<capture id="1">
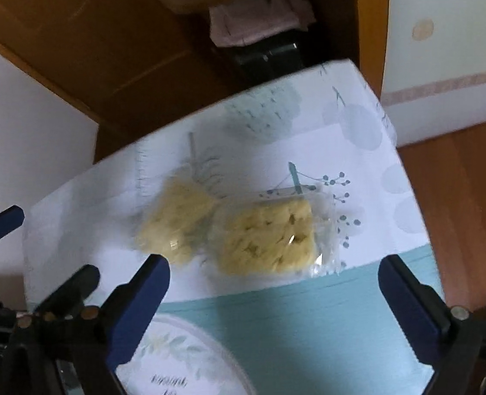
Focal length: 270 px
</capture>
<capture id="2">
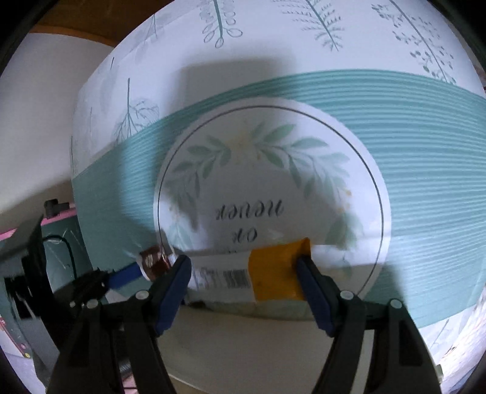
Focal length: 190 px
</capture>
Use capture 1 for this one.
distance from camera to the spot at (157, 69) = 1100 millimeters
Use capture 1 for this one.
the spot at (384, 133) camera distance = 215 millimeters
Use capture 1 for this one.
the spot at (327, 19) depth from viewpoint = 452 millimeters
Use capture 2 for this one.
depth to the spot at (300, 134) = 109 millimeters
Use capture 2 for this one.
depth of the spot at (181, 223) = 158 millimeters
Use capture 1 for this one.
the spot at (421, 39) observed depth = 340 millimeters
